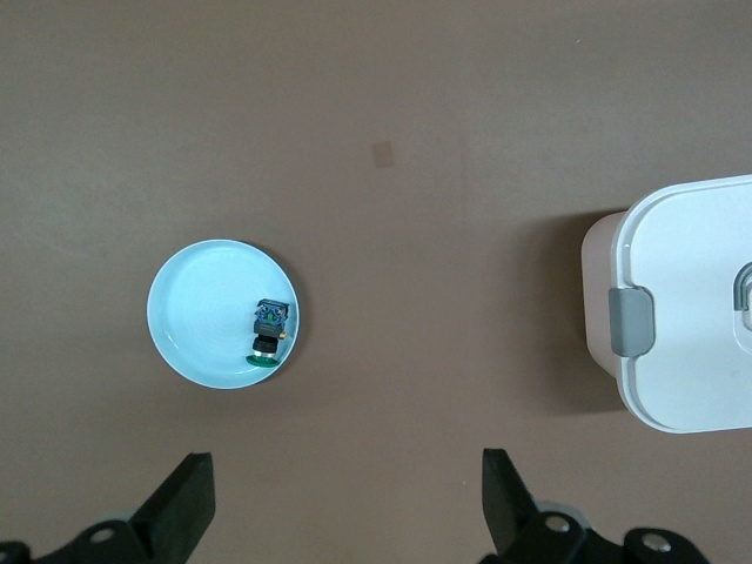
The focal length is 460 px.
The real-world width of the white plate seen at (x=207, y=290) is close to 18.2 centimetres.
Looking through the camera, the white plate seen at (x=207, y=290) is about 56.2 centimetres away.
